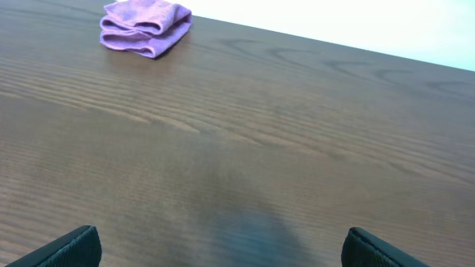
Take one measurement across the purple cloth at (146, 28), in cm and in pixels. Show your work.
Physical size: about 15.2 cm
Edges: (102, 28), (188, 28)
Size in pixels = 188 - 102 = 86 px
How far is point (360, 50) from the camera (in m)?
0.562
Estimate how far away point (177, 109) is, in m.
0.345
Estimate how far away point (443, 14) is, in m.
0.521
